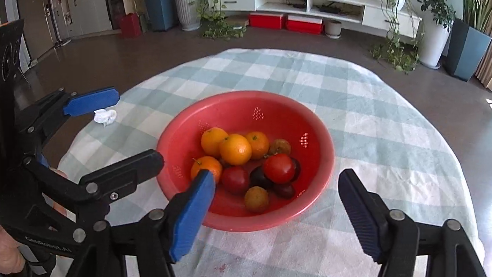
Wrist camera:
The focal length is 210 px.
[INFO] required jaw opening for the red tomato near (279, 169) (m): 0.03
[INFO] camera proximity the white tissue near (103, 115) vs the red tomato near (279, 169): red tomato
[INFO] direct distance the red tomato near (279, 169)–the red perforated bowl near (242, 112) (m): 0.12
